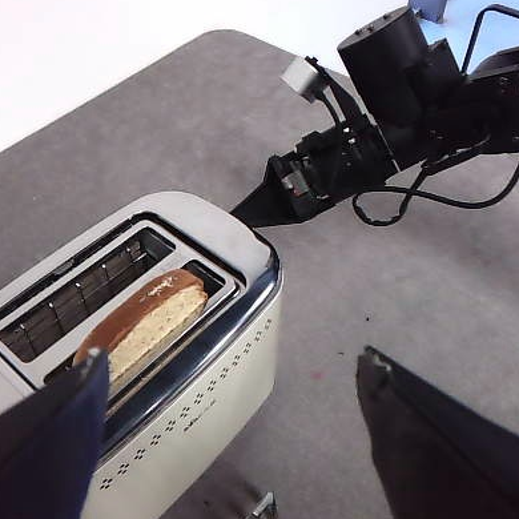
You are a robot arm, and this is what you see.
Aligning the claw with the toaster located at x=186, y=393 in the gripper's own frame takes 3.2 cm to the left and 16.0 cm down.
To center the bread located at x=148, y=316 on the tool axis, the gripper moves 5.4 cm to the left and 10.0 cm down.
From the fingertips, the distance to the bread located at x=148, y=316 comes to 24.9 cm.
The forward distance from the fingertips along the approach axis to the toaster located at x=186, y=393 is 22.7 cm.
